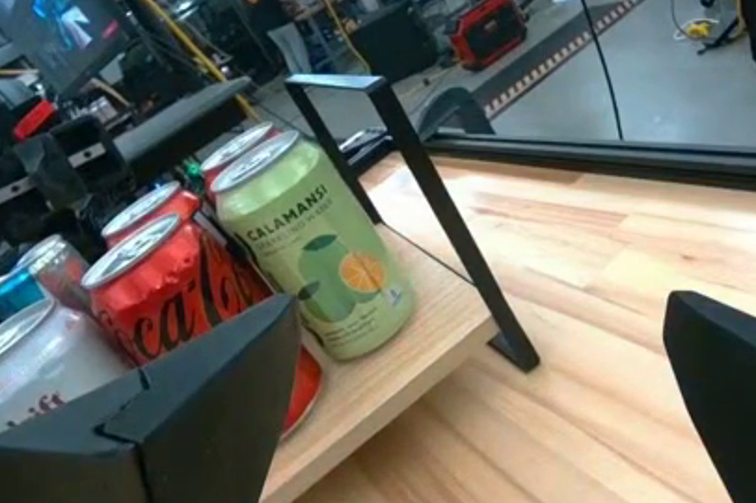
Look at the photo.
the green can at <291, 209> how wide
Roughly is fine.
2 in
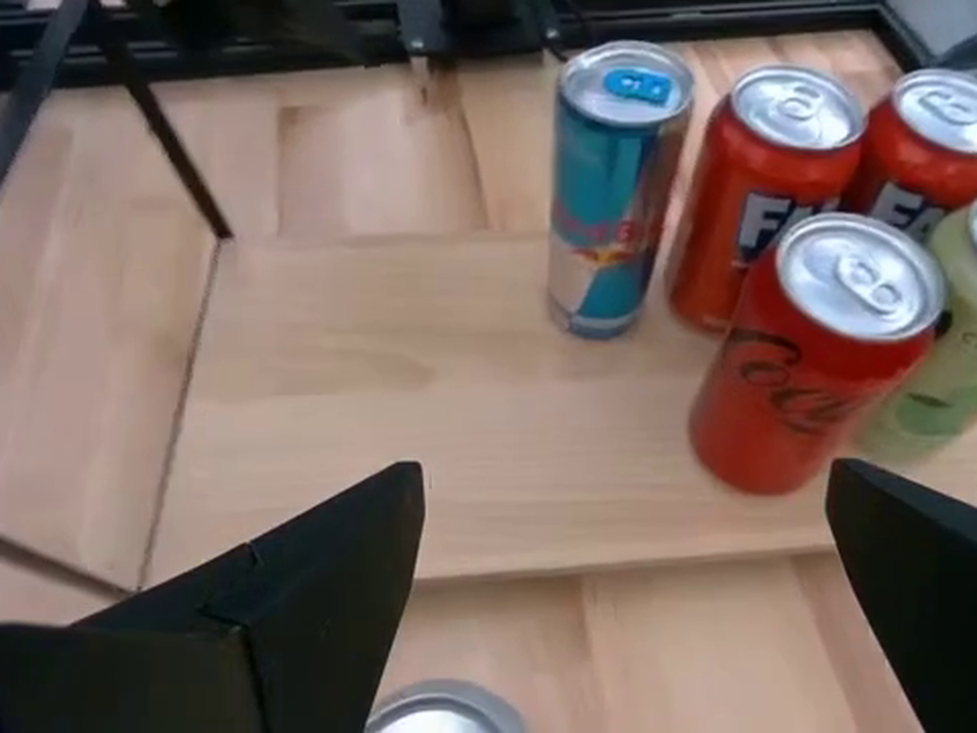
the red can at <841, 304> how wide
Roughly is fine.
2 in
